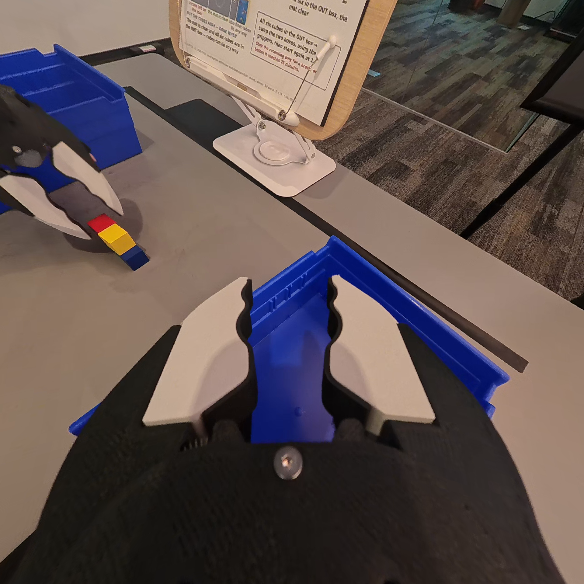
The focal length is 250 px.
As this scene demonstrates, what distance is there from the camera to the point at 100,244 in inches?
14.31

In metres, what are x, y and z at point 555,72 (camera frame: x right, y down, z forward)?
(0.497, -0.413, 0.461)

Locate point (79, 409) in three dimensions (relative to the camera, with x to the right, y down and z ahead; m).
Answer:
(-0.226, 0.125, 0.260)

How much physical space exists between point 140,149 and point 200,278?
317 millimetres

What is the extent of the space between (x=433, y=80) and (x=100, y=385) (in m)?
3.81

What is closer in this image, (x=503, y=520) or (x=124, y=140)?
(x=503, y=520)

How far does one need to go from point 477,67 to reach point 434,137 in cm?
204.6

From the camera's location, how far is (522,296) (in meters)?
0.39

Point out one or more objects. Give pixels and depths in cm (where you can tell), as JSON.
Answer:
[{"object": "blue bin", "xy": [411, 319]}, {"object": "tabletop", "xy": [221, 227], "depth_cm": 40.2}]

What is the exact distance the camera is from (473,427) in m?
0.06

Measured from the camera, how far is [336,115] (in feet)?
1.00

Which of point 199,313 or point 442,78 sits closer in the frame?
point 199,313

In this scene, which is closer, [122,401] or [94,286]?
[122,401]

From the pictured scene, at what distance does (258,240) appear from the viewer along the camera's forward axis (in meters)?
0.40

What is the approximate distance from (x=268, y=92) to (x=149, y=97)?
0.43m

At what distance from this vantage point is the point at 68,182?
412 millimetres

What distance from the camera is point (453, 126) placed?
2.17 metres

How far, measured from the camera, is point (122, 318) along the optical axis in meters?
0.31
